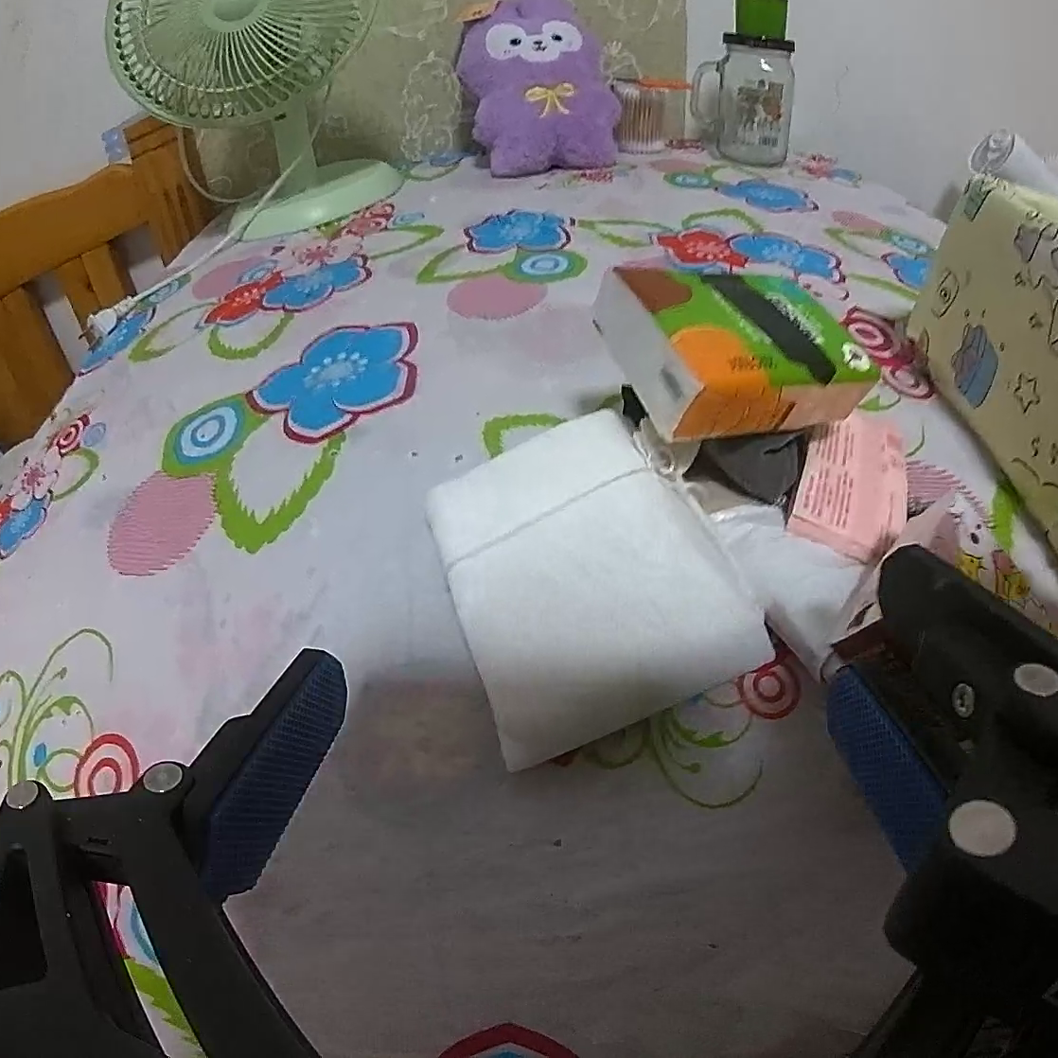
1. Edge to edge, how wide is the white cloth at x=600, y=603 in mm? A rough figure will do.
68 mm
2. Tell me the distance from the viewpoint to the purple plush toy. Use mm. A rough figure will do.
421 mm
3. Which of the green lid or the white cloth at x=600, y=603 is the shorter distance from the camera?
The white cloth
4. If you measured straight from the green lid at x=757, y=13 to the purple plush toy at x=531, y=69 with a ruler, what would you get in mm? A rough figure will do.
224 mm
